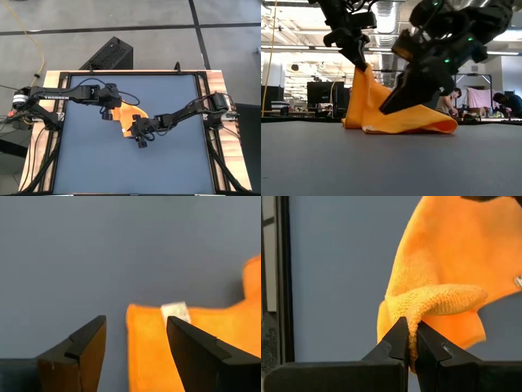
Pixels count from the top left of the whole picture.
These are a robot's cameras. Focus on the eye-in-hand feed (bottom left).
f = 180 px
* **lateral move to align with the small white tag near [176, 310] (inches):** right 1.6
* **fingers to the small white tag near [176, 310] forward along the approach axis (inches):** 2.0
